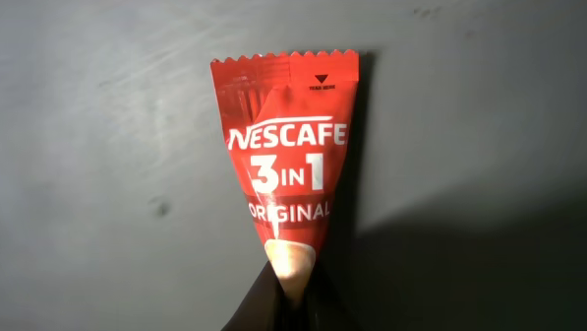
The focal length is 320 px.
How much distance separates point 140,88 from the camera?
94 mm

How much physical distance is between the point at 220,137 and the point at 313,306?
0.170 feet

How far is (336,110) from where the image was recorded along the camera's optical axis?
0.075m

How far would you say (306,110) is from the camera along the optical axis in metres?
0.074

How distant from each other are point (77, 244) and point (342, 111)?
0.350 ft

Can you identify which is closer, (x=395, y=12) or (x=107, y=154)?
(x=395, y=12)

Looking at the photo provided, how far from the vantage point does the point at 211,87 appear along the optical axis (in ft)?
0.292

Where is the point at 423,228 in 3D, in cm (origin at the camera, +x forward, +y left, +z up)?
(8.6, -3.5, -1.7)

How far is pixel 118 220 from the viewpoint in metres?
0.108

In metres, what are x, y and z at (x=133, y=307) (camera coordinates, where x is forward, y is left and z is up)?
(0.115, 0.059, -0.052)

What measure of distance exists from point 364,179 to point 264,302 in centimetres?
4.0

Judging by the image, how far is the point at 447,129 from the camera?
77 millimetres

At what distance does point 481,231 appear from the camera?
3.29 inches

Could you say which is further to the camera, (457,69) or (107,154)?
(107,154)

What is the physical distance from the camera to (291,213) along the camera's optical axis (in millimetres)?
76

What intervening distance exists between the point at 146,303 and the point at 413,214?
0.097 meters

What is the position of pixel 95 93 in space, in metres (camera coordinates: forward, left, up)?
(0.097, 0.061, 0.022)

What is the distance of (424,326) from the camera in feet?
0.308

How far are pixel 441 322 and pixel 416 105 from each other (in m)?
0.063

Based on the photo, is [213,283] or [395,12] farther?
[213,283]

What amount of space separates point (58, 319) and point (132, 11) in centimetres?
12.0
